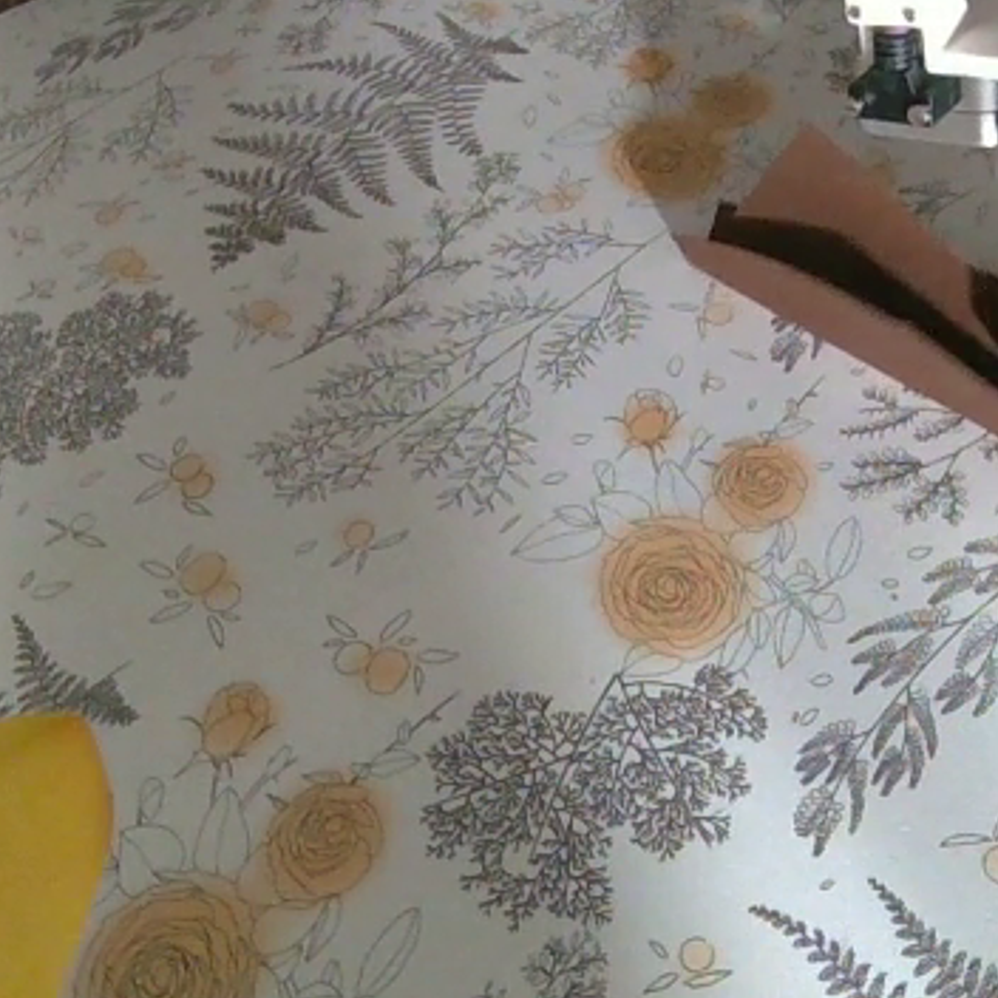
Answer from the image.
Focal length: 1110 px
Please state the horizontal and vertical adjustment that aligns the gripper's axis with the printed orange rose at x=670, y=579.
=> Right by 1 cm, down by 11 cm
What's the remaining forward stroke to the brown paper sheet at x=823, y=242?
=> 28 cm
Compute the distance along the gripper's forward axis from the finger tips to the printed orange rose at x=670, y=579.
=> 18 cm
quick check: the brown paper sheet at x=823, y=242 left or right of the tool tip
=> Right
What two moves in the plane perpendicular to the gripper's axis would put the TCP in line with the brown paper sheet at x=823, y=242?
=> Right by 6 cm, down by 5 cm
